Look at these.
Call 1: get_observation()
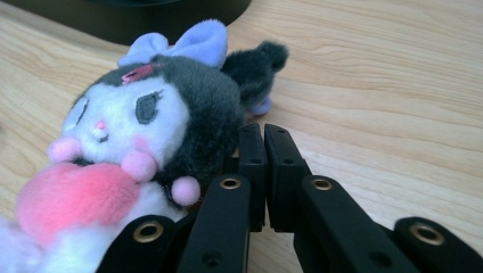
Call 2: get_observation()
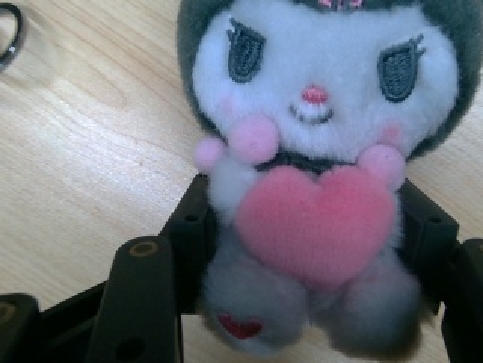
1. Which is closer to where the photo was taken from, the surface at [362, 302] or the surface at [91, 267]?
surface at [362, 302]
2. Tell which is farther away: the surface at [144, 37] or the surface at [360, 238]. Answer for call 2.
surface at [144, 37]
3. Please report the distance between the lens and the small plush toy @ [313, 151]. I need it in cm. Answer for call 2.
6.9
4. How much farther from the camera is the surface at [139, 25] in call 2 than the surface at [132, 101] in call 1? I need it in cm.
3.6
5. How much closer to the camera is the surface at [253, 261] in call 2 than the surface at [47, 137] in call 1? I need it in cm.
6.2
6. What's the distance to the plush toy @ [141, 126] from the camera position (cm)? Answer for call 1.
7.8
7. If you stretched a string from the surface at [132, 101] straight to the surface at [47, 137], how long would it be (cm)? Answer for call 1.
8.9
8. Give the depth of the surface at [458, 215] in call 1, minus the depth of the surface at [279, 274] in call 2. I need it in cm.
3.8
